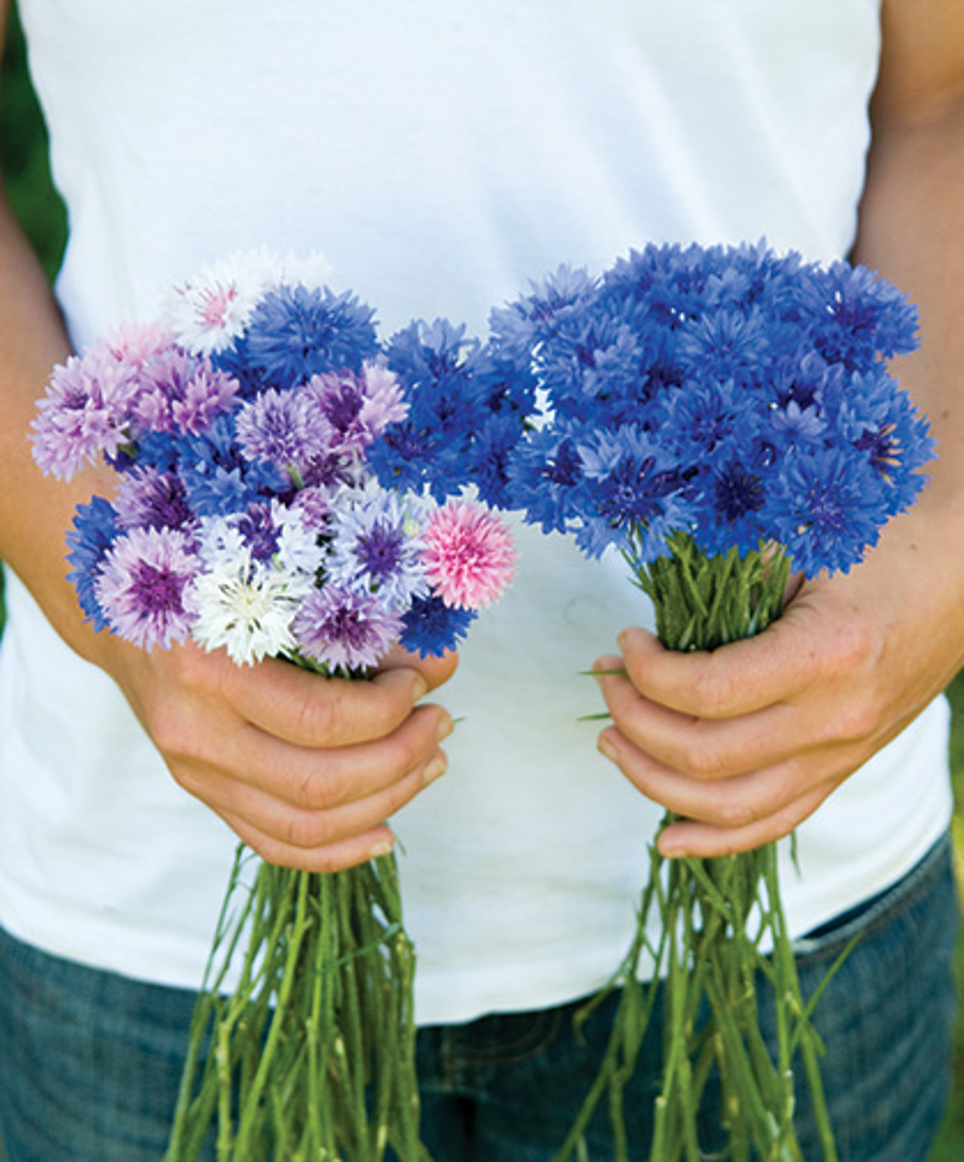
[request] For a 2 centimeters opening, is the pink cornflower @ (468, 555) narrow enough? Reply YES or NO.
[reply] NO
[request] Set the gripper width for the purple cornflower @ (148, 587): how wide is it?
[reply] roughly 3.9 centimeters
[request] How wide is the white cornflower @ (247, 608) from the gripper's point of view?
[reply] roughly 3.6 centimeters
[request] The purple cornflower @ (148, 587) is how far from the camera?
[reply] roughly 62.7 centimeters
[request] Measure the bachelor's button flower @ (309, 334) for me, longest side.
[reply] roughly 4.4 centimeters
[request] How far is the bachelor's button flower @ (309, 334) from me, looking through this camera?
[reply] roughly 64.1 centimeters
